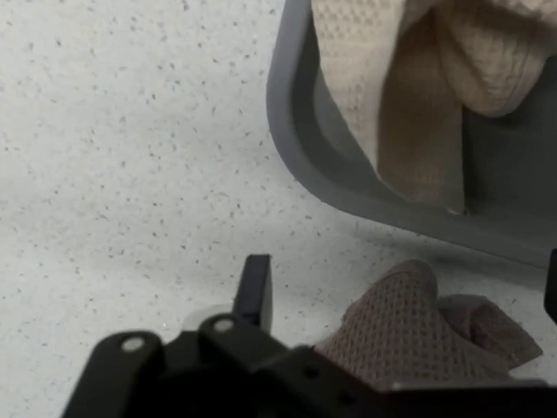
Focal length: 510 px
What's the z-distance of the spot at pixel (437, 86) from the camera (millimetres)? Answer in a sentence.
From the lens, the spot at pixel (437, 86) is about 194 millimetres away.

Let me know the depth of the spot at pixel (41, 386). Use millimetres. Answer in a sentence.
The spot at pixel (41, 386) has a depth from the camera of 367 millimetres.

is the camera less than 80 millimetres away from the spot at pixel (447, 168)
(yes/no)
No.

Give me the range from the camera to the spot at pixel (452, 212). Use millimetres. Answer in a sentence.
From where the picture was taken, the spot at pixel (452, 212) is about 242 millimetres away.

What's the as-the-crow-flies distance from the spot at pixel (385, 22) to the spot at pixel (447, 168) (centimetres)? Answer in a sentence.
The actual distance between the spot at pixel (385, 22) and the spot at pixel (447, 168) is close to 9.3 centimetres.

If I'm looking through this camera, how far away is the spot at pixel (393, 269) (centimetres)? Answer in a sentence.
Relative to the camera, the spot at pixel (393, 269) sits at a depth of 27.4 centimetres.

